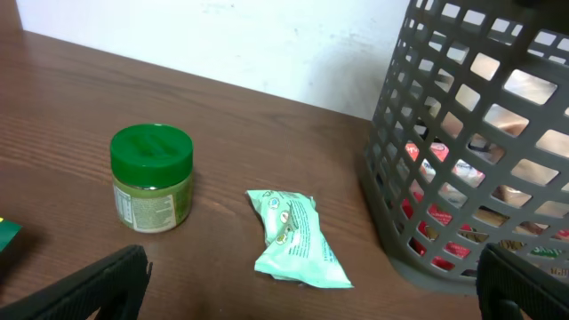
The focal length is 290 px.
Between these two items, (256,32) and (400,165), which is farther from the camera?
(256,32)

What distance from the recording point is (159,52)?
22.65 inches

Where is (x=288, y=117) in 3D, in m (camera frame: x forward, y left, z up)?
(0.538, -0.003, 0.080)

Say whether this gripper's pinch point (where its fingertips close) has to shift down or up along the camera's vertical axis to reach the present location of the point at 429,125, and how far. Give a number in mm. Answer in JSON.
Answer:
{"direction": "up", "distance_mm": 63}

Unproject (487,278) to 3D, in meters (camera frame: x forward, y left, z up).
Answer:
(0.076, -0.054, -0.032)

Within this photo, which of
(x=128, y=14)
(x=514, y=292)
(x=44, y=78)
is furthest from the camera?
(x=128, y=14)

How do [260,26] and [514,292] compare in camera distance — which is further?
[260,26]

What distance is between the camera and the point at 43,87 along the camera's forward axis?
423 mm

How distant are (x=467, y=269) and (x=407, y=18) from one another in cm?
29.9

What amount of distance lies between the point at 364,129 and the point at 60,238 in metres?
0.500

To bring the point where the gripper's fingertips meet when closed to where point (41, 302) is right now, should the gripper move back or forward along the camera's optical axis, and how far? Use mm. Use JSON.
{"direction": "back", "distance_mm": 37}

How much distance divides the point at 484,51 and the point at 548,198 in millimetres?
106

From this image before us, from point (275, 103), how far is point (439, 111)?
0.379m

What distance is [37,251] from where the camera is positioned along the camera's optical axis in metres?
0.231

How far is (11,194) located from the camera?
26.7 centimetres

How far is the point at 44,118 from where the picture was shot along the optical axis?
0.368m

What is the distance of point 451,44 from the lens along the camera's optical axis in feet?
0.742

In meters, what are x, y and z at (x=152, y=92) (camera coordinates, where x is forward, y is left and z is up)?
(0.491, 0.230, 0.117)

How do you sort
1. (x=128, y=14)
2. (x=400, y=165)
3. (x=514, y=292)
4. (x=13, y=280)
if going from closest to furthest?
(x=514, y=292) → (x=13, y=280) → (x=400, y=165) → (x=128, y=14)

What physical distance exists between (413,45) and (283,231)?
22.2 centimetres

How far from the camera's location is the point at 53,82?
1.448ft

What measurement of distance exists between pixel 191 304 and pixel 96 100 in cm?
35.9

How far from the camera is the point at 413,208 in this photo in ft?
0.854

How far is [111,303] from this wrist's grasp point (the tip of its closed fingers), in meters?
0.051

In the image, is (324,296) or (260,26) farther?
(260,26)

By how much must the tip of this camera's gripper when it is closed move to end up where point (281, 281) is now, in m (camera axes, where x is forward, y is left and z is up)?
(0.167, 0.004, -0.076)

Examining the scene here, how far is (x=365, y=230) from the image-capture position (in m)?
0.343
